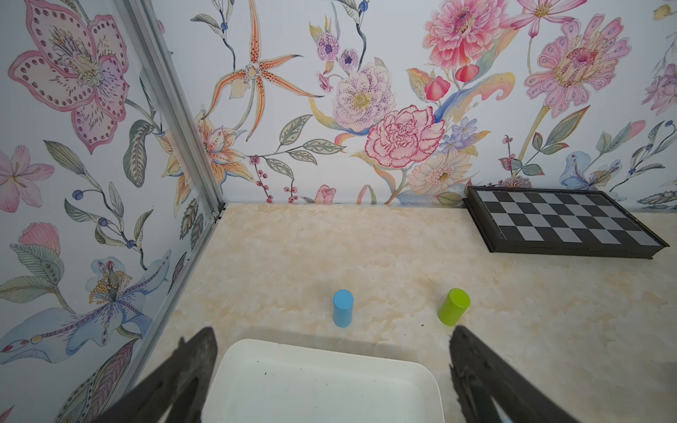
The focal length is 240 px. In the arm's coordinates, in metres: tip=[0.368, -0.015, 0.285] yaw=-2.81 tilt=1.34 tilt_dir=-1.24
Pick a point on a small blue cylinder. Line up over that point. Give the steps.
Small blue cylinder: pixel (342, 297)
Spot straight below the gripper: below the picture
Offset right in the picture ~ 0.013 m
Offset up in the picture ~ 0.146 m
Picture right, in the arm's axes = (cos(yaw), sin(yaw)) = (cos(-2.81), sin(-2.81)) = (-0.946, -0.326)
Picture up, in the arm's axes = (-sin(yaw), cos(yaw)) = (0.326, -0.946)
Move = offset right * picture right + offset up * picture up = 0.013 * (-0.946, -0.326) + 0.146 * (0.326, -0.946) = (0.035, -0.142) m
Target = tip + move = (0.368, -0.015) + (0.035, -0.142) = (0.403, -0.157) m
Length of the move = sqrt(0.035**2 + (-0.142)**2) = 0.146 m
Already lined up (within 0.02 m)? 0.146 >= 0.02, so no
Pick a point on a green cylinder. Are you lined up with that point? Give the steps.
Green cylinder: pixel (457, 301)
Spot straight below the gripper: below the picture
Offset right in the picture ~ 0.179 m
Offset up in the picture ~ 0.139 m
Picture right, in the arm's axes = (cos(yaw), sin(yaw)) = (cos(-2.81), sin(-2.81)) = (-0.946, -0.326)
Picture up, in the arm's axes = (-sin(yaw), cos(yaw)) = (0.326, -0.946)
Move = offset right * picture right + offset up * picture up = 0.179 * (-0.946, -0.326) + 0.139 * (0.326, -0.946) = (-0.124, -0.190) m
Target = tip + move = (0.368, -0.015) + (-0.124, -0.190) = (0.244, -0.205) m
Length of the move = sqrt((-0.124)**2 + (-0.190)**2) = 0.227 m
Lined up (within 0.02 m)? 0.227 >= 0.02, so no
